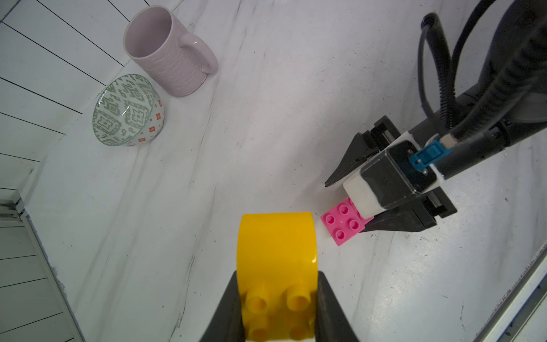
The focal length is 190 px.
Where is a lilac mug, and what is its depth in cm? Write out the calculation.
Position in the image: (168, 53)
Endpoints: (148, 74), (188, 31)
Size in the image = √((188 - 148)² + (74 - 31)²) = 59 px
Physical size ≈ 8.7 cm
Distance from the camera = focal length × physical size / size in the image = 190 × 8.7 / 59 = 28.0 cm
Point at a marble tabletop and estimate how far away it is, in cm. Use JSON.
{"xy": [267, 118], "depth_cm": 30.5}
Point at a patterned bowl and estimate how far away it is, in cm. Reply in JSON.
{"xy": [127, 111], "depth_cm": 33.6}
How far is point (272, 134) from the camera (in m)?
0.298
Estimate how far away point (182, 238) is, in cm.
29.1
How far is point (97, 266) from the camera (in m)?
0.309
